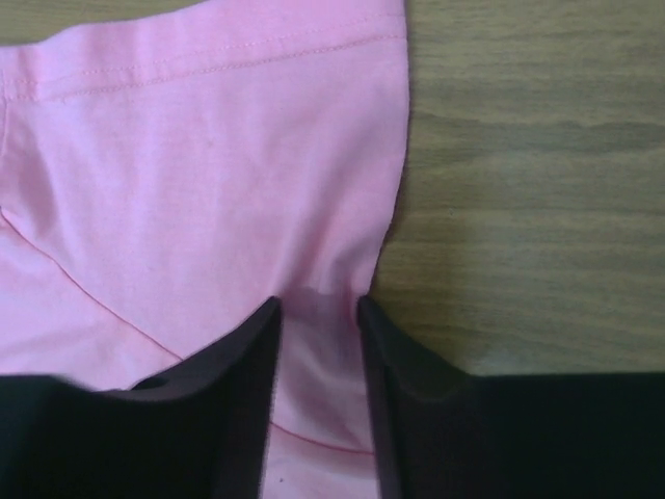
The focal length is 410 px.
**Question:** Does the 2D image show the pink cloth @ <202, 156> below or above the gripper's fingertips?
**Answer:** Above

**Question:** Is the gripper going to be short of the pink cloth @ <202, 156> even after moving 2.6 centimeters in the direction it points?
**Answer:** Yes

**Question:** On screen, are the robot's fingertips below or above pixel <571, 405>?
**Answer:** Above

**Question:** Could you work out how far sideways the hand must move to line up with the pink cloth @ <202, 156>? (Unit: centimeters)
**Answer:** 4.7 centimeters left

